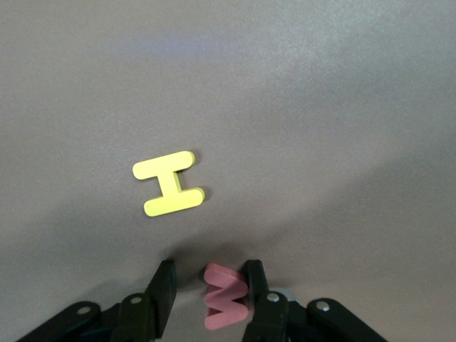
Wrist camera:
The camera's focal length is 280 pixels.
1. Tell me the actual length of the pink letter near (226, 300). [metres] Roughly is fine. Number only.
0.03
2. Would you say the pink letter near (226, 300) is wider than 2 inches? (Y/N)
N
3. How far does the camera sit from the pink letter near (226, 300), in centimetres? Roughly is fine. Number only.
15
